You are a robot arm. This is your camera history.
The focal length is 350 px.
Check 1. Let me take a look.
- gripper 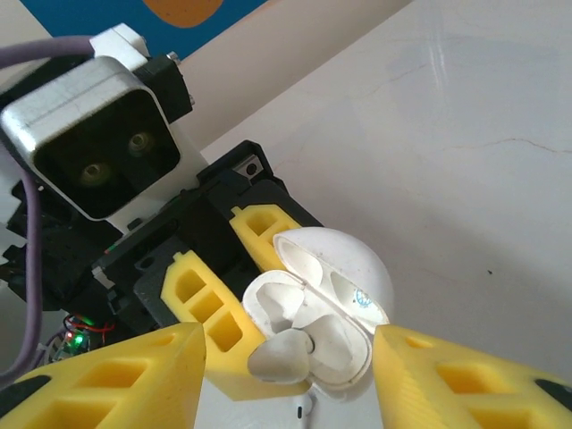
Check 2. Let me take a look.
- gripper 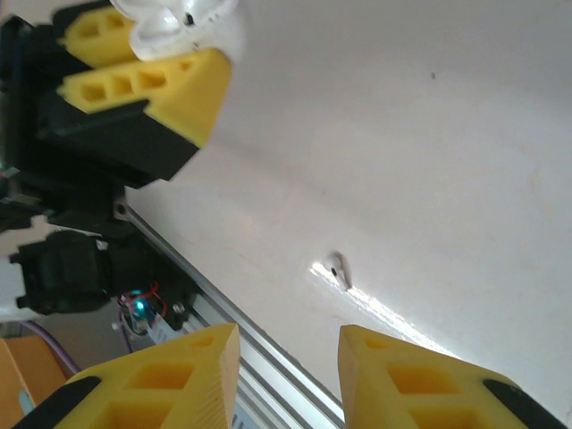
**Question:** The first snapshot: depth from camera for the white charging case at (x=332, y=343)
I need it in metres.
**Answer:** Roughly 0.103 m from the viewpoint.

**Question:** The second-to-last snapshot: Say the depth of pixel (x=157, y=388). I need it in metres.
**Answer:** Approximately 0.062 m.

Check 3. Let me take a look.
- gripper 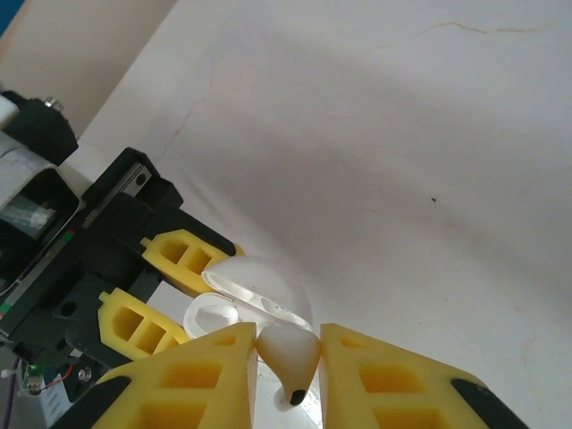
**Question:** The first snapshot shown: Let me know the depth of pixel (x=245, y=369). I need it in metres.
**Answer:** About 0.108 m.

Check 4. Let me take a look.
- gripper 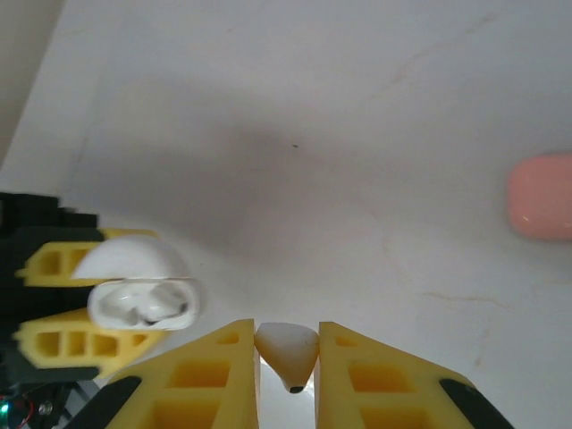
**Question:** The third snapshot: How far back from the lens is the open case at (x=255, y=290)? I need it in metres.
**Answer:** About 0.126 m from the camera.

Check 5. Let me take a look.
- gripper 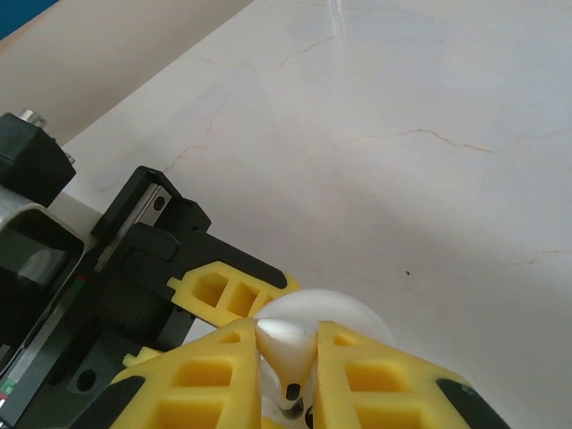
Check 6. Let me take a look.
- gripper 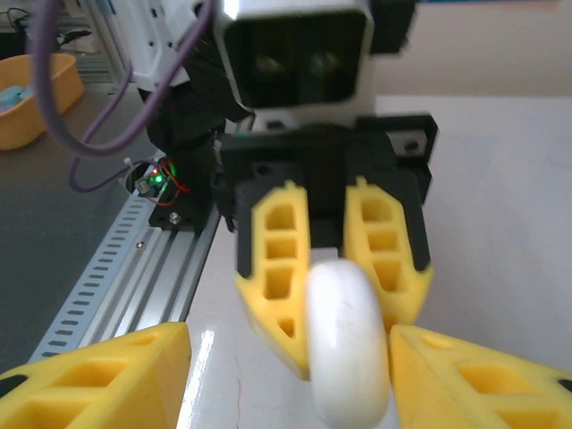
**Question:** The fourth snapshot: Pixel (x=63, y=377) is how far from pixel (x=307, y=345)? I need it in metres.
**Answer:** The distance is about 0.131 m.

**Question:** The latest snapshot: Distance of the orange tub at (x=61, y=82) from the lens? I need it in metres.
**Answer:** The orange tub at (x=61, y=82) sits about 0.619 m away.

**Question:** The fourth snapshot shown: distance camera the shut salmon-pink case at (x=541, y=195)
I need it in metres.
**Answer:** Roughly 0.178 m.

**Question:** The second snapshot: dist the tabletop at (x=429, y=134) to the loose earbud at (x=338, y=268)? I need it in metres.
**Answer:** That's roughly 0.136 m.

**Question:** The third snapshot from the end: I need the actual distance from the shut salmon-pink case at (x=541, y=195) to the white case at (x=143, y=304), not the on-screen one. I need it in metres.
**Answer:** I get 0.197 m.

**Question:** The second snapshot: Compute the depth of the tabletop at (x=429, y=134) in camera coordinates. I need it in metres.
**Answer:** Somewhere near 0.270 m.

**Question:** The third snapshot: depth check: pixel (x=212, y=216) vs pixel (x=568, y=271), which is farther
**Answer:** It would be pixel (x=212, y=216).

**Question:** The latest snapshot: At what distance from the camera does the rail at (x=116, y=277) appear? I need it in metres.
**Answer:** 0.379 m or so.

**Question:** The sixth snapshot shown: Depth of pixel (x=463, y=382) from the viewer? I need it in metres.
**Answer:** 0.063 m, roughly.

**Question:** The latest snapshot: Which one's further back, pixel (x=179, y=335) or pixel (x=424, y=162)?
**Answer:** Pixel (x=424, y=162).

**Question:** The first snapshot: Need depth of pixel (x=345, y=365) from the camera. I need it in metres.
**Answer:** 0.098 m.

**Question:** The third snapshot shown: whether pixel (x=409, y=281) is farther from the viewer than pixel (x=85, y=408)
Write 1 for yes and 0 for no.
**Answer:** 1

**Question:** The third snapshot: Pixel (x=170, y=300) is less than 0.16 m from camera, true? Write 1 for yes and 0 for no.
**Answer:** 0

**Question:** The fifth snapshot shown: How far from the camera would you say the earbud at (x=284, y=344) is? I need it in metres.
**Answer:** That's 0.082 m.

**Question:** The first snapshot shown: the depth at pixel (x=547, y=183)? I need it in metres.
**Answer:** Pixel (x=547, y=183) sits about 0.292 m away.

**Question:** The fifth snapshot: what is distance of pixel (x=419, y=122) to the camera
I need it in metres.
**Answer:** Close to 0.357 m.

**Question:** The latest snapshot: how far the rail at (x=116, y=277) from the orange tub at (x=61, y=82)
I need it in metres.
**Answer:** 0.442 m or so.

